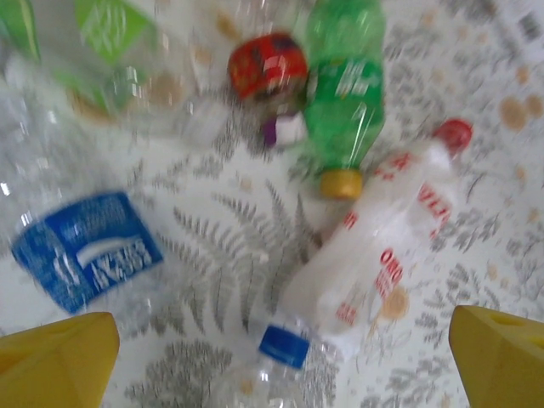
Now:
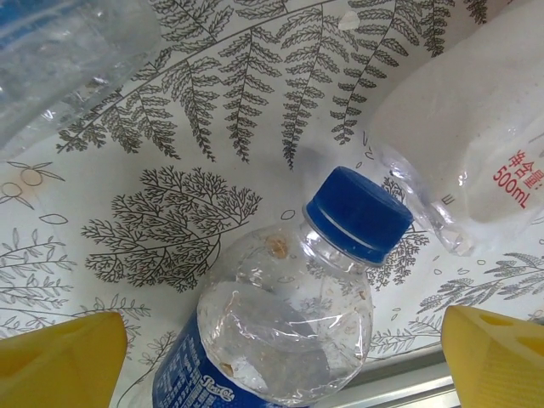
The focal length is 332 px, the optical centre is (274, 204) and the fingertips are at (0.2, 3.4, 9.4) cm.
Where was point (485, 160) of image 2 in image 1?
[328, 307]
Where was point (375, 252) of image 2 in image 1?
[295, 360]
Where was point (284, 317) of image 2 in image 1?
out of view
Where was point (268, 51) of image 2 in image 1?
[229, 276]
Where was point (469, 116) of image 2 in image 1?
[316, 290]
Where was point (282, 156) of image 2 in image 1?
[241, 327]
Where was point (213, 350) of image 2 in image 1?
out of view
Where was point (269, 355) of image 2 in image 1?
out of view
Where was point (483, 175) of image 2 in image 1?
[329, 314]
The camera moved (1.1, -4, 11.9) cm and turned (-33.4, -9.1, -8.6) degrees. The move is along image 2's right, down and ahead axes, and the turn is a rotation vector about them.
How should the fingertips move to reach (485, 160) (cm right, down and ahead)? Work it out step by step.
Match in image 1: (328, 307)
Lens distortion: small
Corrected for the turn = (328, 307) rotated by (33.4, 9.1, 8.6) degrees = (383, 120)
Parallax in x = 383 − 485 = -102 px
Pixels from centre = 383 − 274 = 109 px
Depth = (focal length × move right − pixels from centre × move ahead) ÷ parallax = (332 × 1.1 − 109 × 11.9) ÷ (-102) = (365.2 − 1297.1) ÷ (-102) = -931.9 ÷ (-102) = 9.1 cm
Right of the camera = (x − centre x) × depth ÷ focal length = (485 − 274) × 9.1 ÷ 332 = 5.8 cm
Down from the camera = (y − centre y) × depth ÷ focal length = (160 − 204) × 9.1 ÷ 332 = -1.2 cm
From the fingertips = (right, down, depth) − fingertips = (5.8, -1.2, 9.1) − (0.2, 3.4, 9.4) = (5.6, -4.6, -0.3) cm
Between the fingers? no
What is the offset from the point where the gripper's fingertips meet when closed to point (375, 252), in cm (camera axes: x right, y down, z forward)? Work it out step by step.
Match in image 1: (295, 360)
Lens distortion: small
Corrected for the turn = (295, 360) rotated by (33.4, 9.1, 8.6) degrees = (338, 162)
Parallax in y = 162 − 252 = -90 px
Pixels from centre = 162 − 204 = -42 px
Depth = (focal length × move down − pixels from centre × move ahead) ÷ parallax = (332 × (-4) − (-42) × 11.9) ÷ (-90) = (-1328 − (-499.8)) ÷ (-90) = -828.2 ÷ (-90) = 9.2 cm
Right of the camera = (x − centre x) × depth ÷ focal length = (375 − 274) × 9.2 ÷ 332 = 2.8 cm
Down from the camera = (y − centre y) × depth ÷ focal length = (252 − 204) × 9.2 ÷ 332 = 1.3 cm
From the fingertips = (right, down, depth) − fingertips = (2.8, 1.3, 9.2) − (0.2, 3.4, 9.4) = (2.6, -2.1, -0.2) cm
Between the fingers? no
